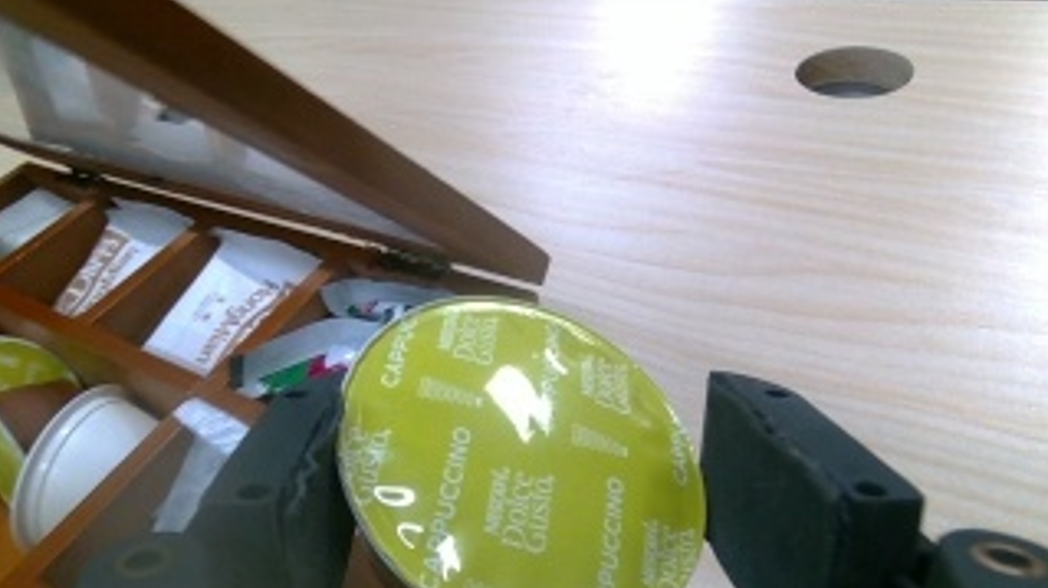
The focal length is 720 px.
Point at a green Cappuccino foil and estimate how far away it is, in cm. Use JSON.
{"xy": [520, 468], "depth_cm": 8.4}
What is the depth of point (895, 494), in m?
0.07
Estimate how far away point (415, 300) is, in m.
0.20
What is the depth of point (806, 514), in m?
0.07
